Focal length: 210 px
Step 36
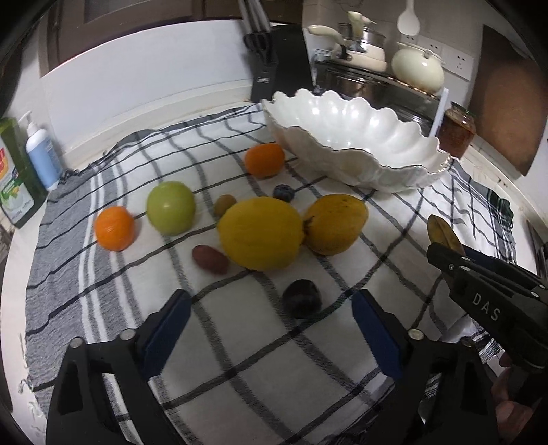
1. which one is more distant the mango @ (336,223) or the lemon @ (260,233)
the mango
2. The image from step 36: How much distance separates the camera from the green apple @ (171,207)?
approximately 16.0cm
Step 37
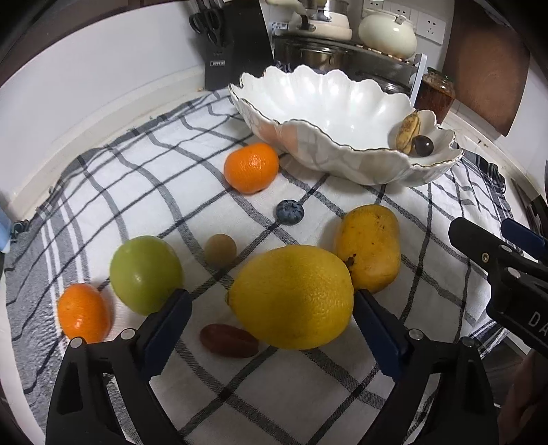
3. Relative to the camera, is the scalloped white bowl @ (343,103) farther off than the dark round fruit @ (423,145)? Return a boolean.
true
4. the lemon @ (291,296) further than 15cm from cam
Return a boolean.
false
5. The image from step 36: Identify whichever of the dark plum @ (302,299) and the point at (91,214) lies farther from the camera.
the point at (91,214)
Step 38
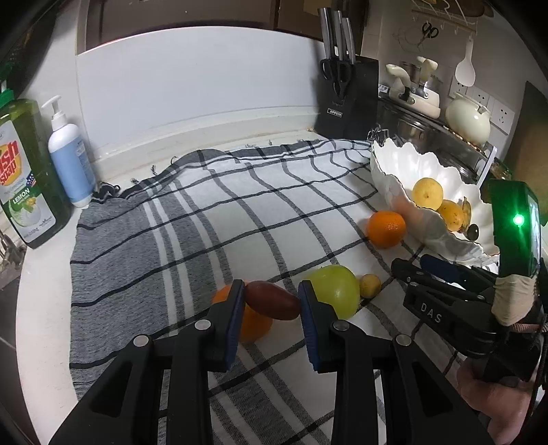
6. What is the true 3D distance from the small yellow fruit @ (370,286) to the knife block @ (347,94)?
approximately 41.6cm
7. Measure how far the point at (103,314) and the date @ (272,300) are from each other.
approximately 16.2cm
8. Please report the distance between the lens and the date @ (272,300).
approximately 11.0cm
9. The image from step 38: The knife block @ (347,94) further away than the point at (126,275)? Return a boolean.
true
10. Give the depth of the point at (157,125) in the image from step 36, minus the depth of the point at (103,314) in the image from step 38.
25.6cm
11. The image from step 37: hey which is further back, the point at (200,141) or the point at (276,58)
the point at (276,58)
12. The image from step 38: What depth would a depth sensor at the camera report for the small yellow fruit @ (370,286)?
approximately 17.1cm
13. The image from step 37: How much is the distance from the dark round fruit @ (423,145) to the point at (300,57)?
approximately 40.5cm
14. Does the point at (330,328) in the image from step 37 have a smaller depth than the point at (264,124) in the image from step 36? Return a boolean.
true
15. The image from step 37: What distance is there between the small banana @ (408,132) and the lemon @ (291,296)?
approximately 26.7cm
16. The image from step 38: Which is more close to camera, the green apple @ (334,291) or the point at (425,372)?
the point at (425,372)
